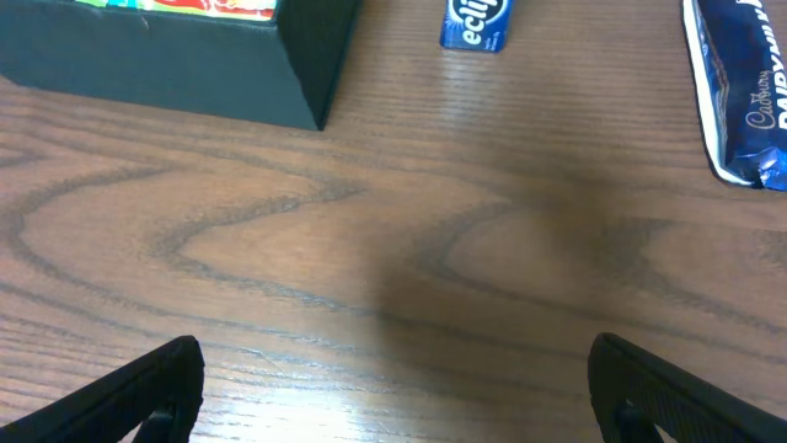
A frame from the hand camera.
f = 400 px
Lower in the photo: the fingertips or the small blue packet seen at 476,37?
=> the fingertips
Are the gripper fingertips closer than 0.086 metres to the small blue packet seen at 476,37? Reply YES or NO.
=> NO
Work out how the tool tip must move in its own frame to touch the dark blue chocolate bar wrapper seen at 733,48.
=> 0.183 metres to the right, then 0.067 metres up, then 0.161 metres forward
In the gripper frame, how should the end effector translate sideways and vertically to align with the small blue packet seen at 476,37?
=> 0.050 metres to the right, then 0.072 metres up
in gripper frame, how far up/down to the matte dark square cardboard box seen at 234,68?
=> 0.058 metres up
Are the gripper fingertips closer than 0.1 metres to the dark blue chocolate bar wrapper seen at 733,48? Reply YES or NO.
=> NO
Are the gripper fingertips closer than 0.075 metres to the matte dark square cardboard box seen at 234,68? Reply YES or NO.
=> NO
